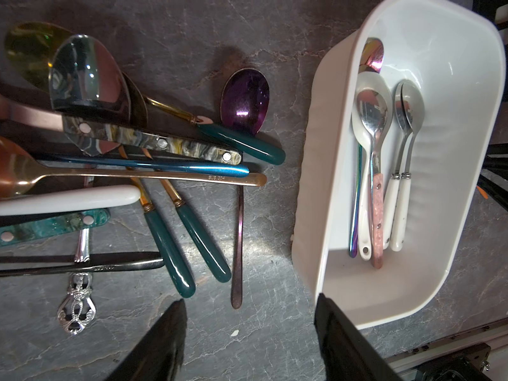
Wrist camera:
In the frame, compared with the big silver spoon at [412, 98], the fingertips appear lower.
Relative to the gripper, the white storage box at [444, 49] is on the right.
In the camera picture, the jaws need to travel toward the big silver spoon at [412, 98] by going up.
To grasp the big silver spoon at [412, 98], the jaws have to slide right.
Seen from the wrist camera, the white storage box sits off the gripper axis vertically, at 106 mm up.
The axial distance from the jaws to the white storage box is 164 mm.
